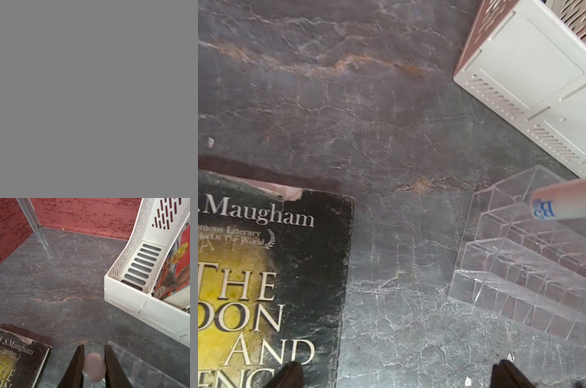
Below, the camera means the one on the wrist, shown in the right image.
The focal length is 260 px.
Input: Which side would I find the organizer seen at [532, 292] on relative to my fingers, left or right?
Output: Pretty sure it's right.
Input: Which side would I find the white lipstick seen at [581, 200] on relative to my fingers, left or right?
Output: Pretty sure it's right.
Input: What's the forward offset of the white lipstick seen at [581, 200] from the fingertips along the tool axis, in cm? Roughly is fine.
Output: 6 cm more.
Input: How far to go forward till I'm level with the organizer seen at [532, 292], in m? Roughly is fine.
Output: The organizer seen at [532, 292]: 0.14 m.
